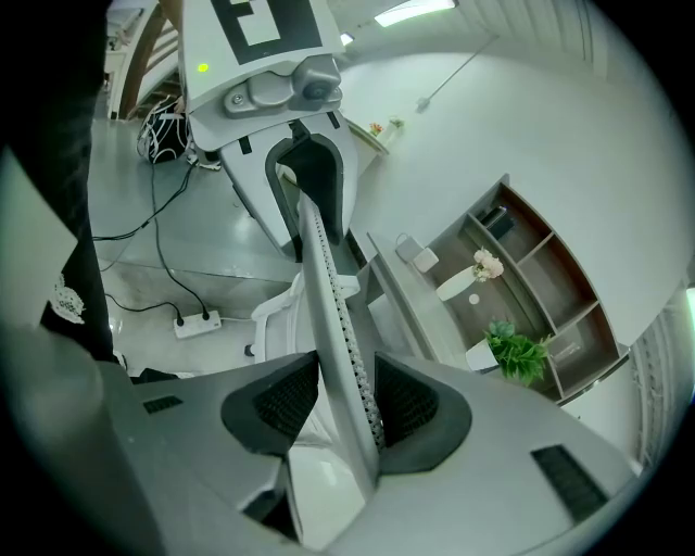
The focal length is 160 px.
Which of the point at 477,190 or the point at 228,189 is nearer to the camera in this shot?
the point at 477,190

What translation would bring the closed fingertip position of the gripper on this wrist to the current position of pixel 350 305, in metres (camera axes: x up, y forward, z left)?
(-0.129, 0.820, -0.019)

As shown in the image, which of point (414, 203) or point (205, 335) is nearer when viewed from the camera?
point (205, 335)

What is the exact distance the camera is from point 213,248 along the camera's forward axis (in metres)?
0.629

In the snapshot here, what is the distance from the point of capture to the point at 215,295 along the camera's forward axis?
644 mm

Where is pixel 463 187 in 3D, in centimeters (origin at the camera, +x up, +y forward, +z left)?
(48.7, 74.4, -64.5)

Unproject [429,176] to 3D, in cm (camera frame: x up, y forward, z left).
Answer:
(63.1, 90.4, -52.6)

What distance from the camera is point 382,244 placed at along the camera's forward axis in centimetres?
63.2

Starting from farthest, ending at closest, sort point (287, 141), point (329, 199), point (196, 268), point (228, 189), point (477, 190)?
point (228, 189) > point (477, 190) > point (196, 268) > point (329, 199) > point (287, 141)

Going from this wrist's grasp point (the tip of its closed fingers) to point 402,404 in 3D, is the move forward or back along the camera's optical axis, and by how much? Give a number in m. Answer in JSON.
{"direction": "back", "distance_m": 0.043}

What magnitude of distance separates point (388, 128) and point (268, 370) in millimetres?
1674

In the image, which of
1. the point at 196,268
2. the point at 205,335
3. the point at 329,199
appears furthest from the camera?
the point at 205,335

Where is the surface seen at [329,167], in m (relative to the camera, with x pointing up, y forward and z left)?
(0.093, 0.128, 0.016)

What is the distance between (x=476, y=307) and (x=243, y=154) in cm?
93.5

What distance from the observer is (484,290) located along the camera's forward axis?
647mm

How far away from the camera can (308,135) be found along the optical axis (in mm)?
101

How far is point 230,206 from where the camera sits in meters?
0.835

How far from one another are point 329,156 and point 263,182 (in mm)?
61

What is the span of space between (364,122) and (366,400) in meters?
1.967

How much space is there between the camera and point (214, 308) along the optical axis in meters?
0.689

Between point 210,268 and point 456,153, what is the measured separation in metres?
1.450

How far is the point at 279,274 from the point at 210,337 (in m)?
0.465

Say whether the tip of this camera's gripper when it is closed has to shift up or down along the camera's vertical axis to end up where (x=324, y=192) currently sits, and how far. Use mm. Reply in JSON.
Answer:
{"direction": "up", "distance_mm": 131}

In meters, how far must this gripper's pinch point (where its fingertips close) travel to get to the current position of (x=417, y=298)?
0.489

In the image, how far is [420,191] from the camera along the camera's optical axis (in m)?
0.948

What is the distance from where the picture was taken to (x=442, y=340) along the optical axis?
1.511 feet

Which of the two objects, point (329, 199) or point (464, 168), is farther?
point (464, 168)
